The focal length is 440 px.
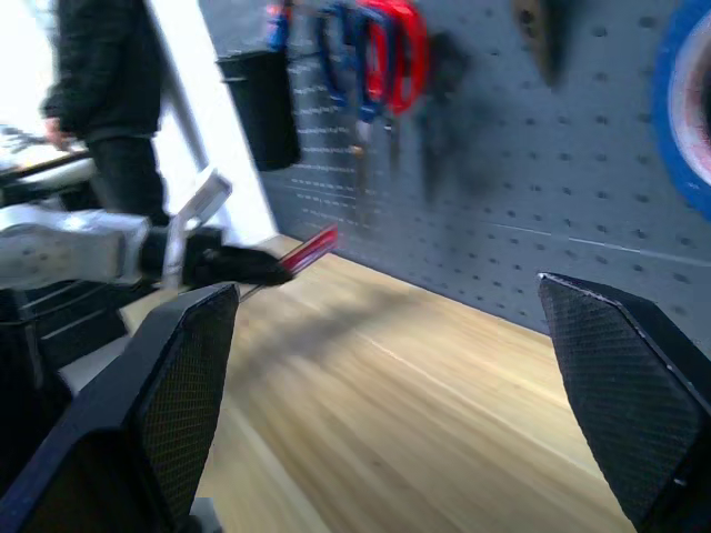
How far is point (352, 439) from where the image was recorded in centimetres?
34.5

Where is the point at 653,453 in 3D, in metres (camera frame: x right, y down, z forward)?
(0.046, 0.029, 0.066)

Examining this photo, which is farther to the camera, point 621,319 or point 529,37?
point 529,37

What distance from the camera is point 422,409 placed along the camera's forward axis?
0.351 meters

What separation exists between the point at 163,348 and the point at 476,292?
1.456 feet

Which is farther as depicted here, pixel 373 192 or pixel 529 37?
pixel 373 192

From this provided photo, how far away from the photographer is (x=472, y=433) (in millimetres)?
316

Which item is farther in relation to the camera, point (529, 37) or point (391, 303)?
point (391, 303)

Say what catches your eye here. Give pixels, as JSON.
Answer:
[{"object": "person", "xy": [104, 100]}]

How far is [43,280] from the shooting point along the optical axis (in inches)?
14.27

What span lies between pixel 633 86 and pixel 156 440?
0.310 m

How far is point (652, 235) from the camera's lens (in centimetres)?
29.2

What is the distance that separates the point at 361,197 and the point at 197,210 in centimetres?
22.1

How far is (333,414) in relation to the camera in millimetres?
375

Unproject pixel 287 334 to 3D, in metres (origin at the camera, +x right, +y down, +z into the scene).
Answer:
(-0.072, 0.080, 0.506)

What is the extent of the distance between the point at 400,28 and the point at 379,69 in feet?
0.113

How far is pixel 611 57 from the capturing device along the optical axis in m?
0.260

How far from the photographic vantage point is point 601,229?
321 millimetres
